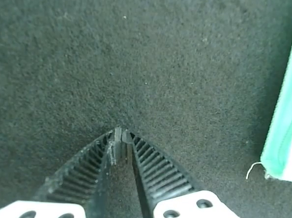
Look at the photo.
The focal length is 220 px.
What distance separates pixel <246, 37> from the camera?
Answer: approx. 152 mm
how far away is pixel <13, 122> from the camera in this shot
Answer: approx. 151 mm
How far does the camera sit from pixel <15, 84>?
Answer: approx. 148 mm
Depth of pixel <208, 96> from the viewer?
Answer: approx. 157 mm
How far from the camera would you say pixel <133, 209> is?
Answer: approx. 162 mm
Is pixel <87, 12> more distant from the camera than 76 mm?
Answer: yes
